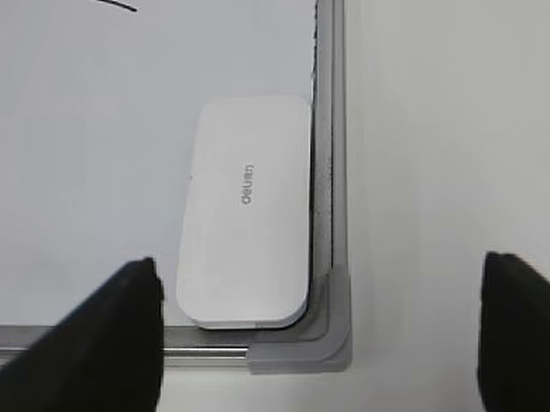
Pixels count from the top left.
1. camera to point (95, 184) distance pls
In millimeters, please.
Around 391 millimeters.
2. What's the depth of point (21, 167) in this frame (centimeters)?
Estimated at 40.1 centimeters.
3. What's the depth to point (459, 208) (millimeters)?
Point (459, 208) sits about 371 millimeters away.
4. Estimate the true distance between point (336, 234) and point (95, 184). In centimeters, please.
About 13.7 centimeters.
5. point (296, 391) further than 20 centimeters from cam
Yes
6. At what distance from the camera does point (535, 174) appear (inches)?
Looks like 14.8 inches.
